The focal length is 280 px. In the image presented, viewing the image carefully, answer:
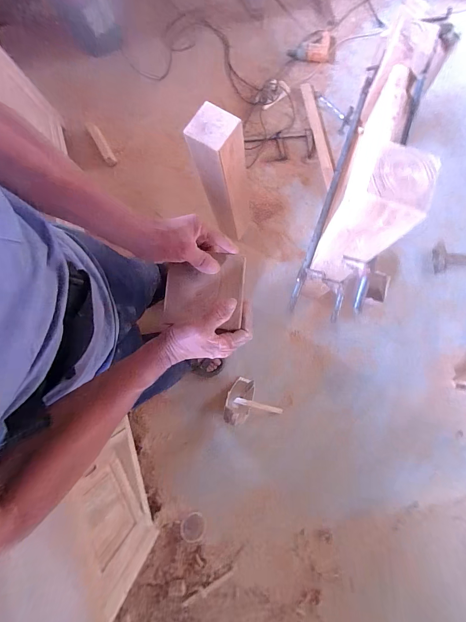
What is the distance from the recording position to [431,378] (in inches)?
47.64

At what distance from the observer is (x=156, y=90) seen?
1690 mm

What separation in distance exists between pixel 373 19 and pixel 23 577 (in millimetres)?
3096

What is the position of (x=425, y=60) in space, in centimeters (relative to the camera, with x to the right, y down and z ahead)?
(62.3, -81.0, 76.5)

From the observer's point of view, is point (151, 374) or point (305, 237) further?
point (305, 237)

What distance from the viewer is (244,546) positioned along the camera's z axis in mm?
1275

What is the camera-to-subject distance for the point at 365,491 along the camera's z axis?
110.8cm

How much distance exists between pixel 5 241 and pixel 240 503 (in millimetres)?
1277

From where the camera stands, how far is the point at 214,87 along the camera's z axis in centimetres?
162.9

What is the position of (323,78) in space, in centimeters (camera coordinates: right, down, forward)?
(55.9, -143.1, 153.2)

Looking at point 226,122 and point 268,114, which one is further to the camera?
point 268,114

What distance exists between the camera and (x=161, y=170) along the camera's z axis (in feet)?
5.059

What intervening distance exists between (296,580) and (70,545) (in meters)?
0.902

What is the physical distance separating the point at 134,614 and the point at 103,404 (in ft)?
4.716

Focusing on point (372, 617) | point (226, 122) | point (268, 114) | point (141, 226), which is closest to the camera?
point (141, 226)

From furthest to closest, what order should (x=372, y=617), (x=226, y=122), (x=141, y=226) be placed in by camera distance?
(x=372, y=617), (x=226, y=122), (x=141, y=226)

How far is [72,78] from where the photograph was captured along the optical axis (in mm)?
1722

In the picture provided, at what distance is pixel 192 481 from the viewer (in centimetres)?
127.7

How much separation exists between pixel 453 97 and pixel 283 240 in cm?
134.1

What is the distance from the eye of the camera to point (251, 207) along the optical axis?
1390 millimetres

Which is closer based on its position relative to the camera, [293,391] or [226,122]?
[226,122]

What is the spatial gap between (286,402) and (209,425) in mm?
354

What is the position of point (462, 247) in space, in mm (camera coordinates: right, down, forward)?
(1160, -327, 1279)
